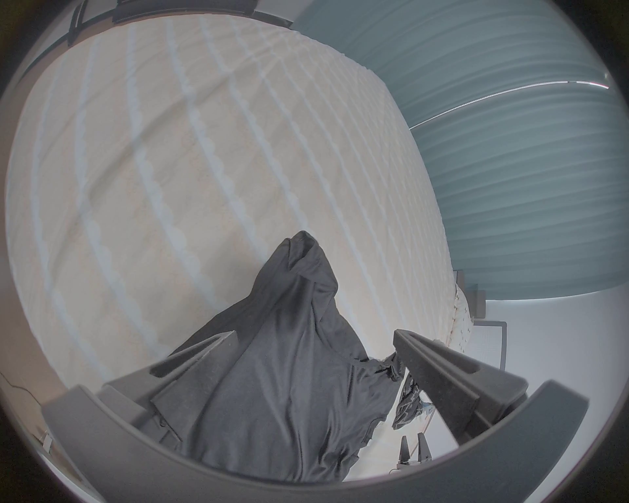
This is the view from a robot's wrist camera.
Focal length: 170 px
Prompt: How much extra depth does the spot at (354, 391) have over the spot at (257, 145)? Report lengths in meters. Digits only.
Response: 0.069

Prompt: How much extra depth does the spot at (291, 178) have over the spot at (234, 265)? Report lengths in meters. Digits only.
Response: 0.058

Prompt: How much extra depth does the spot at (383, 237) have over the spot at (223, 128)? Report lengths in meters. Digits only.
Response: 0.208

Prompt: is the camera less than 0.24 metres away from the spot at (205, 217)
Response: Yes

